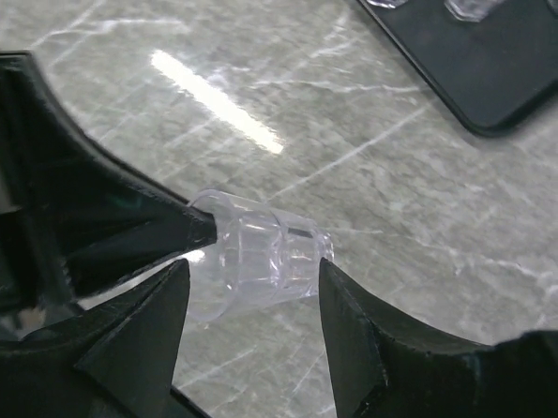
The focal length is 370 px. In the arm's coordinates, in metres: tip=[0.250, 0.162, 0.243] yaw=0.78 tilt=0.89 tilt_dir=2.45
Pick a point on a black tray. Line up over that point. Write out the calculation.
Black tray: at (492, 67)
Spot straight below the gripper: (288, 244)
Offset right in the picture ≈ 0.198 m
Offset up in the picture ≈ 0.174 m
Picture right, in the arm's axes = (cos(yaw), sin(yaw)) = (cos(0.78), sin(0.78)) = (0.711, 0.703)
Picture up, in the arm's axes = (-sin(yaw), cos(yaw)) = (-0.703, 0.711)
Move = offset right · picture right + offset up · picture up = 0.198 · (0.711, 0.703) + 0.174 · (-0.703, 0.711) = (0.018, 0.263) m
Target = tip + move = (0.250, 0.162) + (0.018, 0.263) = (0.268, 0.425) m
Length of the move = √(0.018² + 0.263²) = 0.264 m
Lined up to begin with (within 0.02 m)? 0.264 ≥ 0.02, so no
